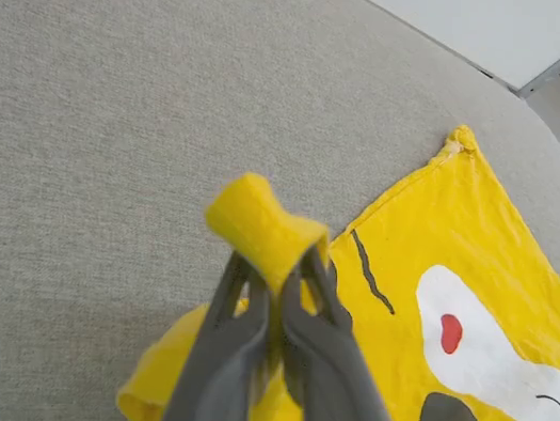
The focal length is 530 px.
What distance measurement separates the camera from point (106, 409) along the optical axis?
0.176 metres

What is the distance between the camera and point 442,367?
0.930 ft

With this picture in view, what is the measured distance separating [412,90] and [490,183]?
0.334ft

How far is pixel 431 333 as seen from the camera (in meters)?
0.291

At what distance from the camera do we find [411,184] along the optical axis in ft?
1.157

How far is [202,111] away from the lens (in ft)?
0.861

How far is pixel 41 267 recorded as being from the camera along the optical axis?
0.180m

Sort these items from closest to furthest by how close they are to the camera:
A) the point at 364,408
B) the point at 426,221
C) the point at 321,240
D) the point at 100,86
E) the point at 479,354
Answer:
the point at 364,408 → the point at 321,240 → the point at 100,86 → the point at 479,354 → the point at 426,221

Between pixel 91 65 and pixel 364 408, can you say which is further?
pixel 91 65

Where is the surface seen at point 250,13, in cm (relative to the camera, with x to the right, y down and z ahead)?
(-2.0, -13.0, 34.3)

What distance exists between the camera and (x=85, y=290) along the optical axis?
187mm

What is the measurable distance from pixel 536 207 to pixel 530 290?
14.4 cm

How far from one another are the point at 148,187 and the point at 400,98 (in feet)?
0.877

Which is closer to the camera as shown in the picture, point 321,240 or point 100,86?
point 321,240

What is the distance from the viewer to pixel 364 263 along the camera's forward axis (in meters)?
0.284

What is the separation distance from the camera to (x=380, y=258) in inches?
11.66

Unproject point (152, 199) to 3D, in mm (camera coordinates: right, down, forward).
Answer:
(-55, -5, 220)

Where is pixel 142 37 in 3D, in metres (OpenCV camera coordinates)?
(-0.070, -0.088, 0.261)

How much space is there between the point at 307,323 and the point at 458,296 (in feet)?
0.875

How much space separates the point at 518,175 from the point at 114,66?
1.377 feet

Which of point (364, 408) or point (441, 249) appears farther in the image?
point (441, 249)

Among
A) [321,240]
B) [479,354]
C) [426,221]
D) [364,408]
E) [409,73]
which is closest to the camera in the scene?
[364,408]
